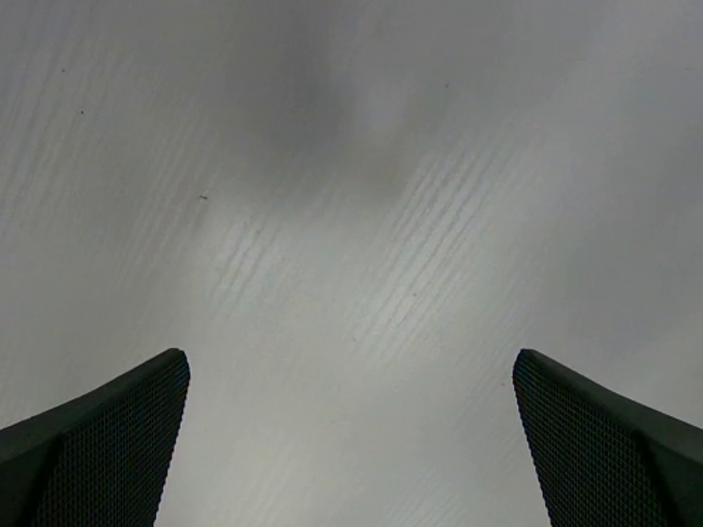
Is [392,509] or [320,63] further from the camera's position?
[392,509]

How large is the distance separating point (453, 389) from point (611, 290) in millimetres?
75

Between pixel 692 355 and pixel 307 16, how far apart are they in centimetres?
21.4

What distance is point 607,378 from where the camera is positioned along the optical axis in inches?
9.47

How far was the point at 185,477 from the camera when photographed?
23.3 centimetres

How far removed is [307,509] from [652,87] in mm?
220

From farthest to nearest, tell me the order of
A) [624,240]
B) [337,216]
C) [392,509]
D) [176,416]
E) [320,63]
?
[392,509]
[624,240]
[337,216]
[320,63]
[176,416]

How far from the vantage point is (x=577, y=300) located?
218 millimetres

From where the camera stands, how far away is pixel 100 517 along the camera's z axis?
3.82 inches

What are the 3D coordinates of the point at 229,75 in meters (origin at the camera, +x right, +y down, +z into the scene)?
(-0.035, -0.053, 0.162)

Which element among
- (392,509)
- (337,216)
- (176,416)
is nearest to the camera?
(176,416)

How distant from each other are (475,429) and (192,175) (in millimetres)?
161

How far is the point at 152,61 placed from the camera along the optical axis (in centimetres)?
15.8

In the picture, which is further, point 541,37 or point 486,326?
point 486,326

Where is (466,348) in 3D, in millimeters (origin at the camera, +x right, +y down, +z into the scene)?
(46, 34, 221)

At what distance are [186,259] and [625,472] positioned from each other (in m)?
0.144

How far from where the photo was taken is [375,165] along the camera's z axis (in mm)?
181

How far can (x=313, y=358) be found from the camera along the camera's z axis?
0.213m

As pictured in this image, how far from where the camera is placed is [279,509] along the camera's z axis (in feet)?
0.819

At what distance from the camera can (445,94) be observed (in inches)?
6.83

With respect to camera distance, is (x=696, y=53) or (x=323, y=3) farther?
(x=696, y=53)

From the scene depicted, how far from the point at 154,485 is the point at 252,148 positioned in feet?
0.327

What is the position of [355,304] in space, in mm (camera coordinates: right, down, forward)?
(2, 15, 205)
